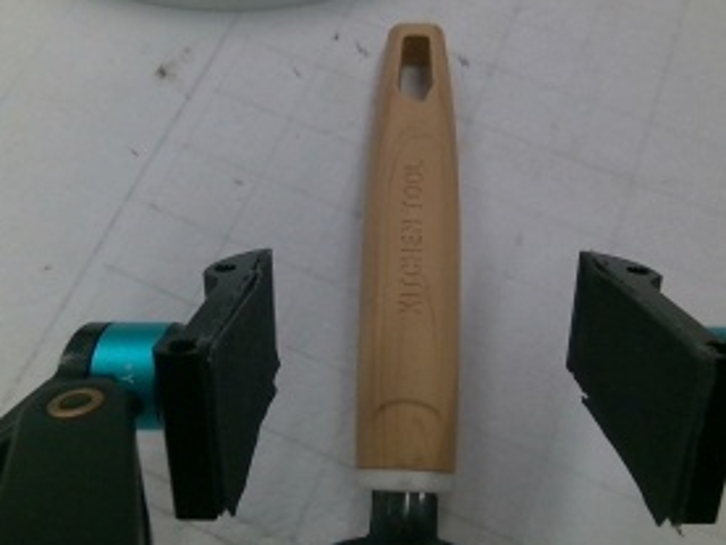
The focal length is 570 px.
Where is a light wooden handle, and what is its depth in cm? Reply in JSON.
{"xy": [410, 231], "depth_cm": 13.2}
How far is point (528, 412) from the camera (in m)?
0.138
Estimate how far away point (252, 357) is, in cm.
8.6
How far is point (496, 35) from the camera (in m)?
0.174
